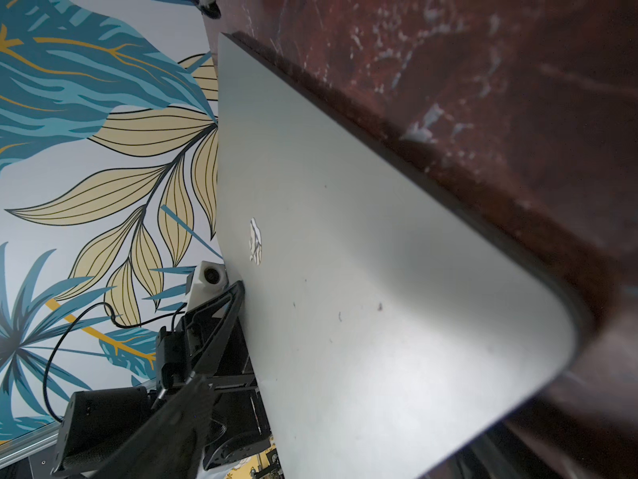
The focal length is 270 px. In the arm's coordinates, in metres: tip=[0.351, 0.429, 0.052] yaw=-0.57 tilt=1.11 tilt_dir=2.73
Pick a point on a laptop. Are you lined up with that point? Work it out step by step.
Laptop: pixel (409, 325)
Spot straight below the gripper: (363, 369)
Error right in the picture ≈ 0.009 m
Error up in the picture ≈ 0.031 m
Picture right, in the arm's axes = (cos(yaw), sin(yaw)) = (cos(-0.57), sin(-0.57)) = (0.842, -0.540)
Picture up, in the arm's axes = (-sin(yaw), cos(yaw)) = (0.540, 0.842)
Move = error right · picture right + error up · picture up = 0.009 · (0.842, -0.540) + 0.031 · (0.540, 0.842) = (0.024, 0.021) m
Target = tip + move = (0.351, 0.429) + (0.024, 0.021) = (0.375, 0.450) m
Distance to move = √(0.024² + 0.021²) = 0.032 m
Lined up (within 0.02 m)? 0.032 ≥ 0.02, so no
